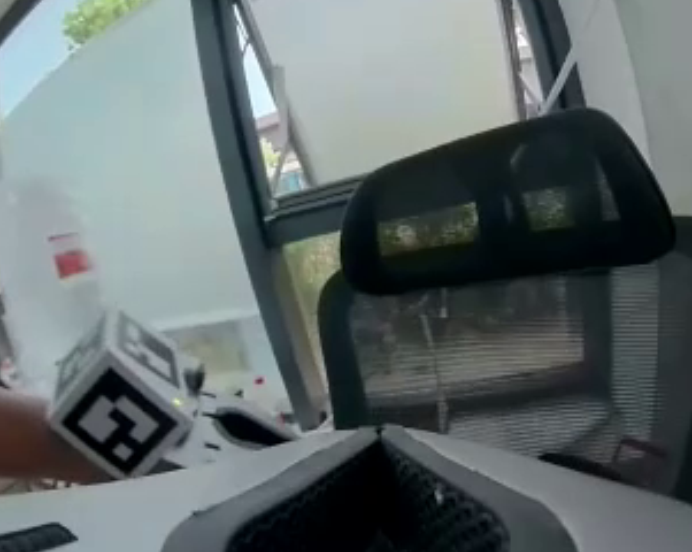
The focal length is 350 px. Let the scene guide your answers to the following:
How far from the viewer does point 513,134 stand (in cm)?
32.4

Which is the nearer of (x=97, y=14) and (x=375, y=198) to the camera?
(x=375, y=198)

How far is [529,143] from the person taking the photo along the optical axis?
313 millimetres

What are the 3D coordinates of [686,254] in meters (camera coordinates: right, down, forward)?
(0.331, -0.018, 0.249)

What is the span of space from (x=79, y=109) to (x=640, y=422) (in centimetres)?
184.1

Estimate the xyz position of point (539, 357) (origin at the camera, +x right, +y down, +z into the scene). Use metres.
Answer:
(0.208, 0.091, 0.339)

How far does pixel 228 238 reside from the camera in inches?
42.81

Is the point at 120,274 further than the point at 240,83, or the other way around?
the point at 120,274

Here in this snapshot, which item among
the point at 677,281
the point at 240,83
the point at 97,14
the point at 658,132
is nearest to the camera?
the point at 677,281

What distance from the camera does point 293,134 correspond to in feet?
3.55

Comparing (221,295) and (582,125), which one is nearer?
(582,125)

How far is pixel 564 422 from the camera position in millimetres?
310

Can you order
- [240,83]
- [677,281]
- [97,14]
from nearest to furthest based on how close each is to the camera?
[677,281]
[240,83]
[97,14]

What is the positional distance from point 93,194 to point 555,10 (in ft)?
5.47

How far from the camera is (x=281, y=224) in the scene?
3.209 ft

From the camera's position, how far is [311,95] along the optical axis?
102.2 cm

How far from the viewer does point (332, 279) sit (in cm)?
49.3

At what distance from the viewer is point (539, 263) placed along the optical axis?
0.34 meters

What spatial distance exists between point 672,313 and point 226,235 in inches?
43.28

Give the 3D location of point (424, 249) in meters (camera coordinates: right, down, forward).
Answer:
(0.090, -0.030, 0.390)

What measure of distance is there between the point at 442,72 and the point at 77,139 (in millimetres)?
1430

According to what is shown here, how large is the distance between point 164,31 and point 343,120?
71.5 centimetres

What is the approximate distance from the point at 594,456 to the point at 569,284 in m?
0.18
